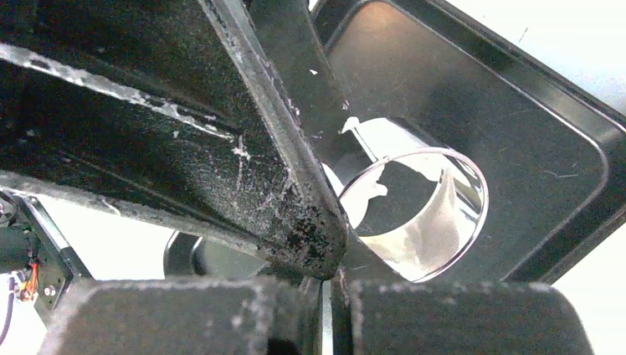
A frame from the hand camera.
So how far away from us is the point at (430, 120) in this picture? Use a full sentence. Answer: The camera is separated from the point at (430, 120) by 25.4 cm.
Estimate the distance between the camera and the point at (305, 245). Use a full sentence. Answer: The distance between the lens and the point at (305, 245) is 7.7 cm.
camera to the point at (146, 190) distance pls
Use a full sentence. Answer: In this image, the depth of the point at (146, 190) is roughly 7.6 cm.
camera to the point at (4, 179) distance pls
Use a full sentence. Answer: Measured from the camera, the point at (4, 179) is 6.6 cm away.
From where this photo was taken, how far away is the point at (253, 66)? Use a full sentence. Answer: Relative to the camera, the point at (253, 66) sits at a depth of 6.5 cm.
